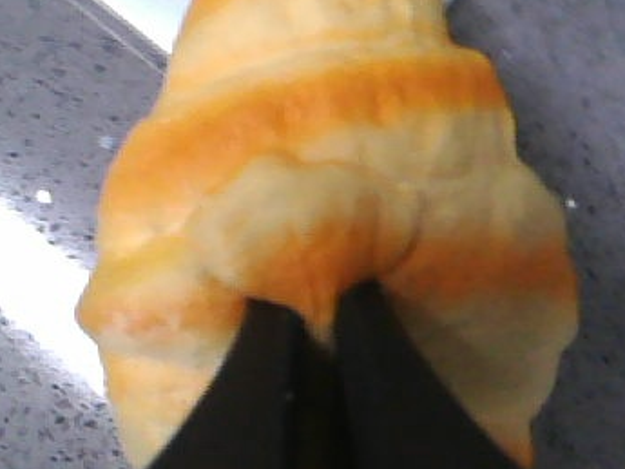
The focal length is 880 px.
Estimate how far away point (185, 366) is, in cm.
11.6
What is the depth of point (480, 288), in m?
0.120
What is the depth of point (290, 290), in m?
0.107
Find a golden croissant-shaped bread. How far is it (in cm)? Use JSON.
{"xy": [321, 149], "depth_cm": 11.5}
